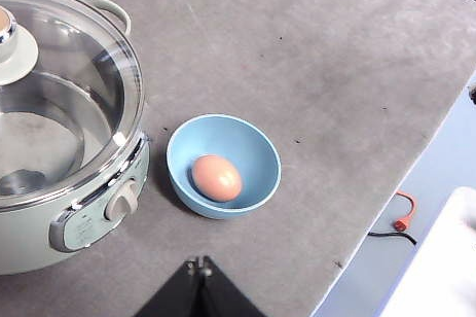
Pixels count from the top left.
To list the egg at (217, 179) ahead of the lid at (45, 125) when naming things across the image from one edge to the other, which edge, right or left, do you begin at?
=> Right
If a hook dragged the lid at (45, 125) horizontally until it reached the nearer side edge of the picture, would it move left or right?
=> Left
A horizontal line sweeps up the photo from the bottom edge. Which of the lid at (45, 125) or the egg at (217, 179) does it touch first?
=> The egg
